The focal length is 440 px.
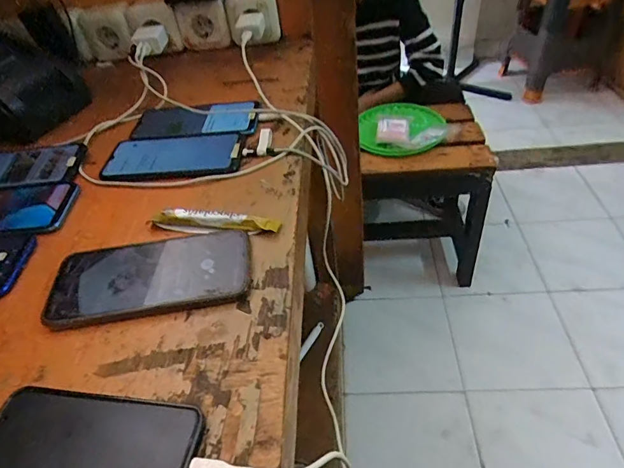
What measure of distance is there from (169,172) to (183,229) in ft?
0.328

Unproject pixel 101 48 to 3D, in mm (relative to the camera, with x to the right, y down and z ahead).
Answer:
(-357, -316, 745)

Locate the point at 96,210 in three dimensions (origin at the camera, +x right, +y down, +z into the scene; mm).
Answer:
(-229, -25, 466)

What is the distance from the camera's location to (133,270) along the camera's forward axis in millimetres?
385

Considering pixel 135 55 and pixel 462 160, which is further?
pixel 462 160

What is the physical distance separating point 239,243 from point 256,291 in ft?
0.171

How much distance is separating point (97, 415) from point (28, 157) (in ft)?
1.226

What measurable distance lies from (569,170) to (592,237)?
48.7 cm

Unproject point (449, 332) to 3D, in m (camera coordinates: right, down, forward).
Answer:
(0.389, 0.280, 1.241)

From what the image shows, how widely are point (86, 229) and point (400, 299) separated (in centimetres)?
101.4

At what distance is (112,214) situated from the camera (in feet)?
1.514

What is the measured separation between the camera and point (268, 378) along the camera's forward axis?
0.312 m

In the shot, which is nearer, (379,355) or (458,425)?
(458,425)

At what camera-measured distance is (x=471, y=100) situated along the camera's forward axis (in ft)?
7.923

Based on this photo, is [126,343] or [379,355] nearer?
[126,343]

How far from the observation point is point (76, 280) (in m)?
0.385

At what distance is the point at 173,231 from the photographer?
42.5 centimetres

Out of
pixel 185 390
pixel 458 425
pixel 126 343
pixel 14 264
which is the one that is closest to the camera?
pixel 185 390

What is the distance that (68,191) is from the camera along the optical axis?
482 millimetres

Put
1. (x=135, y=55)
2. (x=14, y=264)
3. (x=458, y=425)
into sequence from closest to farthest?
(x=14, y=264), (x=135, y=55), (x=458, y=425)

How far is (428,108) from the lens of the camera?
123.2 cm

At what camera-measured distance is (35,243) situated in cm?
43.4

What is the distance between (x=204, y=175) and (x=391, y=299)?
93.6 cm
